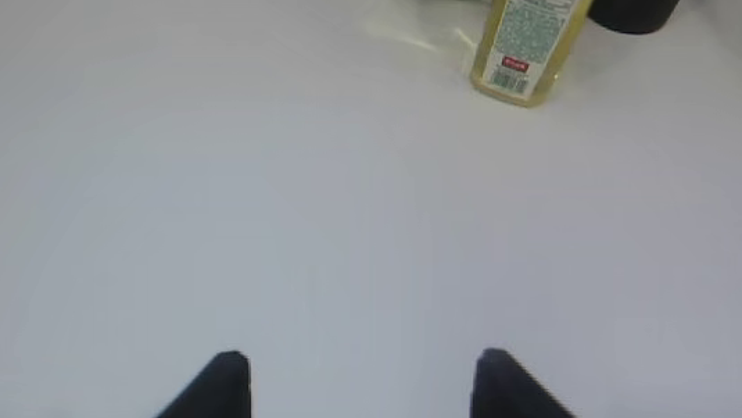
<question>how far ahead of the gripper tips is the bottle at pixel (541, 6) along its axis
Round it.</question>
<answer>approximately 0.35 meters</answer>
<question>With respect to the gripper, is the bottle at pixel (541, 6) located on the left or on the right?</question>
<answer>right</answer>
